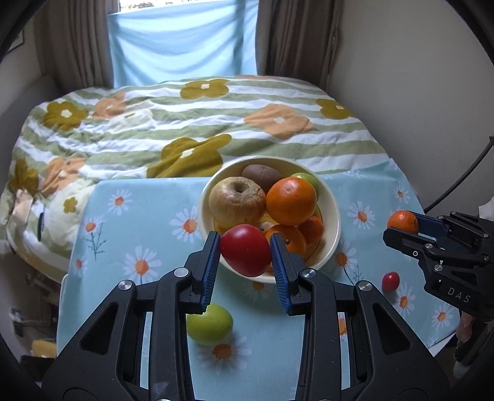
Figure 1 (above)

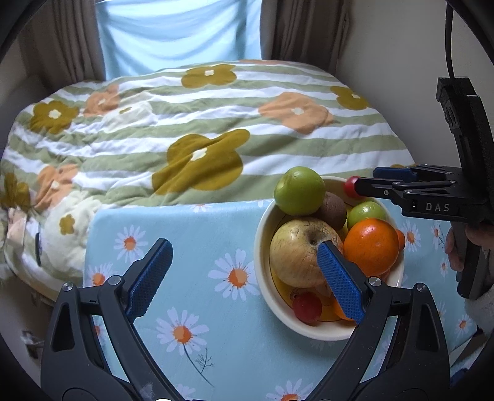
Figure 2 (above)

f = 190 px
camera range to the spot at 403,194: 11.3 cm
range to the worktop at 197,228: 22.6 cm
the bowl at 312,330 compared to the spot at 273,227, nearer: The bowl at 312,330
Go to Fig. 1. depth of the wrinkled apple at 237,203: 21.2 cm
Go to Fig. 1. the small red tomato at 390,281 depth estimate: 19.2 cm
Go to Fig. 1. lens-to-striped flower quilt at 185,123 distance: 73.1 cm
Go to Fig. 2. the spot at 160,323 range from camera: 15.8 cm
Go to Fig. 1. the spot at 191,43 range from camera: 102.8 cm
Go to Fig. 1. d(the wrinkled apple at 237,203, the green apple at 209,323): 13.4 cm
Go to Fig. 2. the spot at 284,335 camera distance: 15.9 cm
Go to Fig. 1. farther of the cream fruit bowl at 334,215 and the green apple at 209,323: The cream fruit bowl
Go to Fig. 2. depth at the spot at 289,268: 14.8 cm
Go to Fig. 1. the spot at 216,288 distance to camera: 21.3 cm
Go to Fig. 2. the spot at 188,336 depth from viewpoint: 15.3 cm
